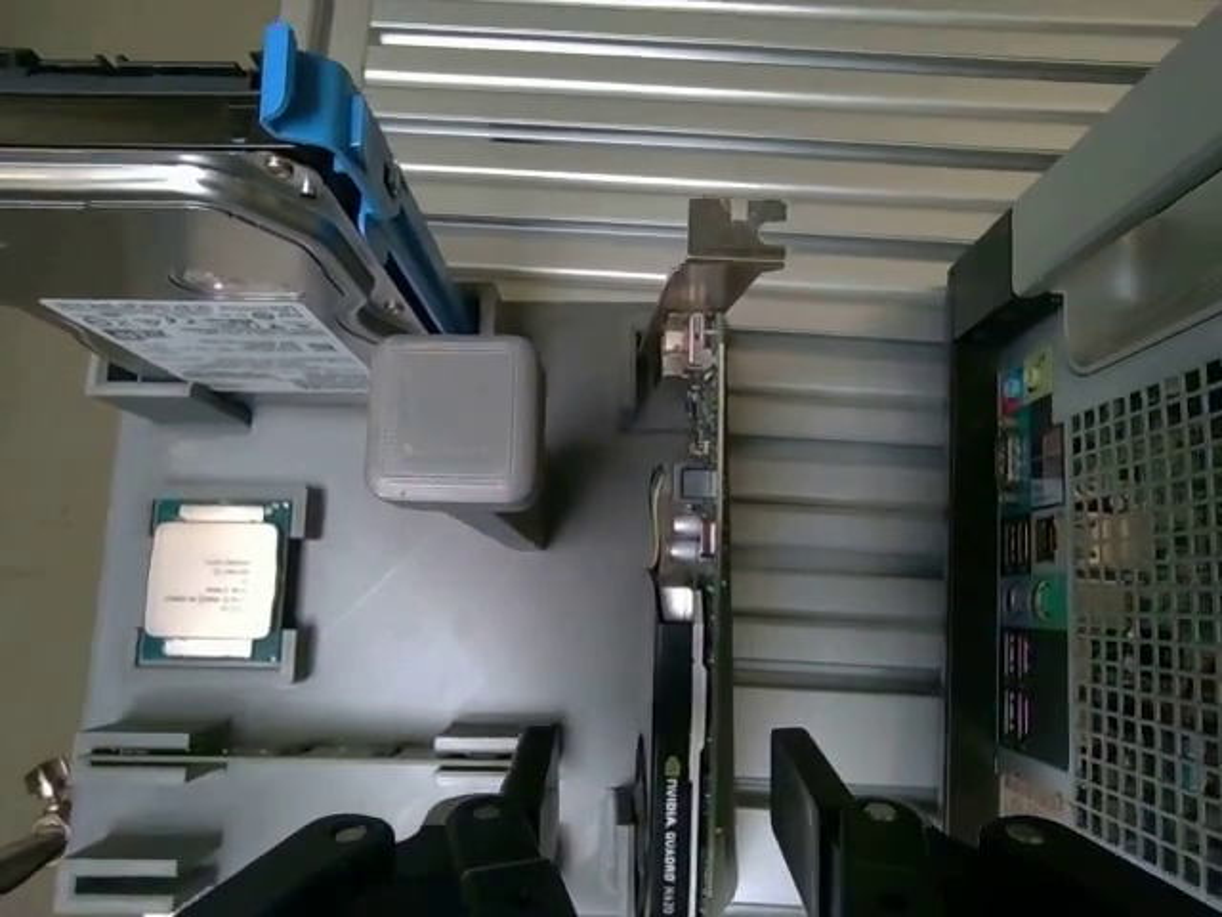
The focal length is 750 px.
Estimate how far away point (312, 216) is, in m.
0.140
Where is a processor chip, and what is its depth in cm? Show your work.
Location: (214, 572)
Edge pixels: (150, 579), (276, 582)
Apparent size = √((276 - 150)² + (582 - 579)²) = 126 px
Physical size ≈ 4.2 cm
Depth = focal length · physical size / apparent size = 750 · 4.2 / 126 = 25.0 cm
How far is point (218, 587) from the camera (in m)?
0.245
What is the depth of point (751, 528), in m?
0.270
